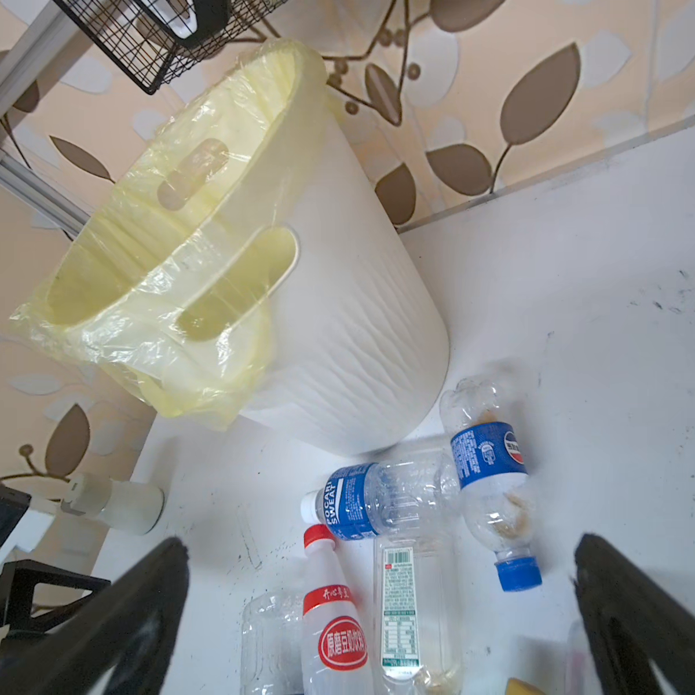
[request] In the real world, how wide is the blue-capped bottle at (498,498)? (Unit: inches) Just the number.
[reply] 2.1
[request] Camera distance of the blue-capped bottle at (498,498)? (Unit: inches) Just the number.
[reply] 12.0
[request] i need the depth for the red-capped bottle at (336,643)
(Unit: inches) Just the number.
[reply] 12.4
